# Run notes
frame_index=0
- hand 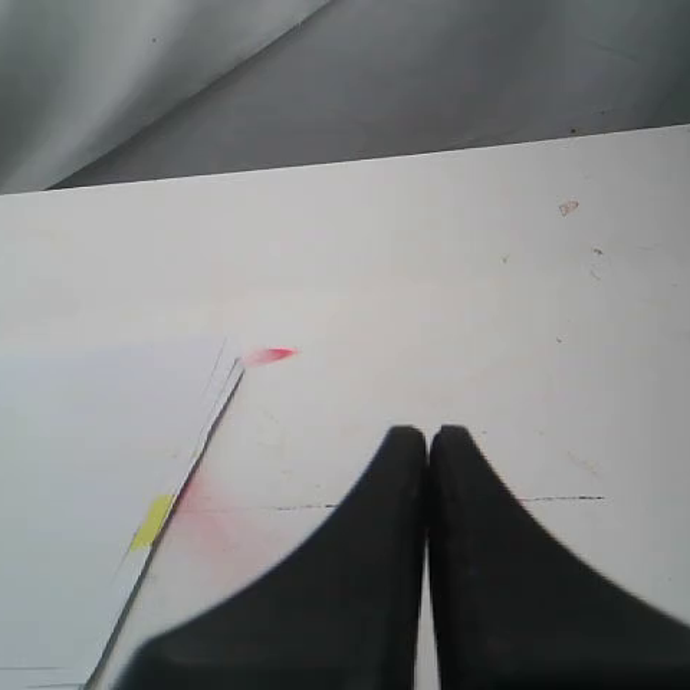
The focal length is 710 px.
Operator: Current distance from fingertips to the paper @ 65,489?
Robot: 31 cm
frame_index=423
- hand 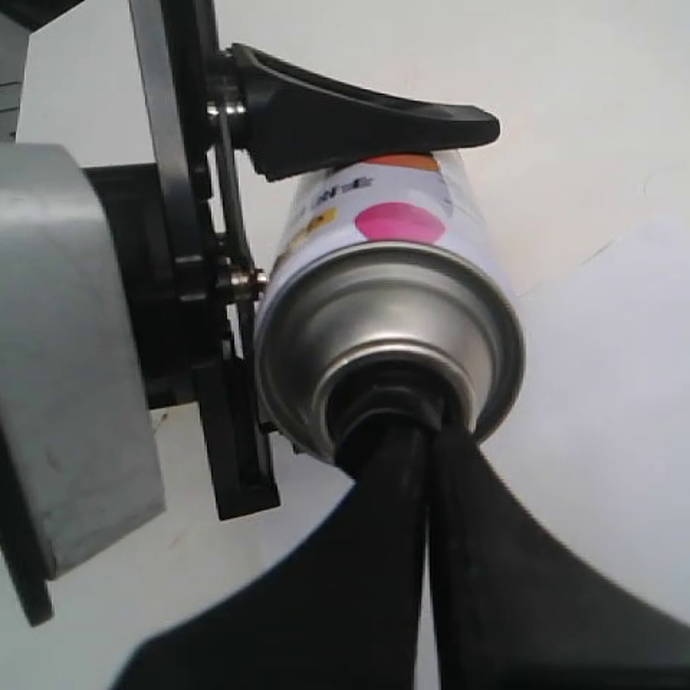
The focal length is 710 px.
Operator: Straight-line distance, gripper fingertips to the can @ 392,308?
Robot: 4 cm
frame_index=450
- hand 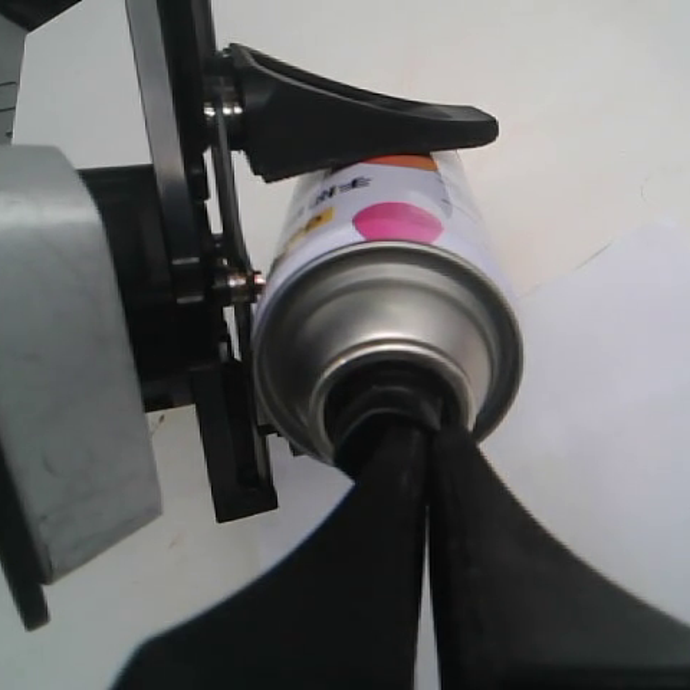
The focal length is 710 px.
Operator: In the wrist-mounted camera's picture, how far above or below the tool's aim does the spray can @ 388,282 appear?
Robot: up: 3 cm
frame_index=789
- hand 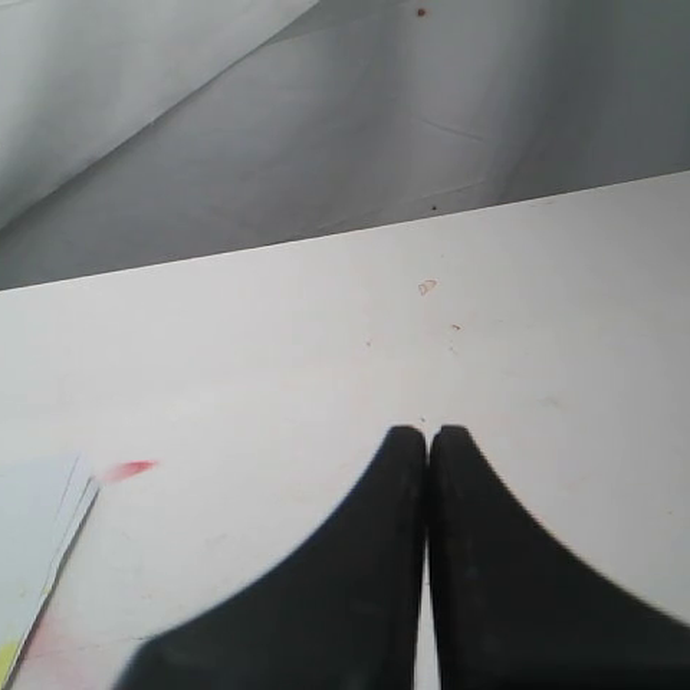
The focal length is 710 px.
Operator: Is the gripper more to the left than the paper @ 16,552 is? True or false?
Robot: false
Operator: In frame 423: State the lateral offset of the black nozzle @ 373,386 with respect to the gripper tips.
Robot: left: 1 cm
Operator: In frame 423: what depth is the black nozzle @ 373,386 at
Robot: 13 cm
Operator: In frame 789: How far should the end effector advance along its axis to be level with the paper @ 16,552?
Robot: 21 cm
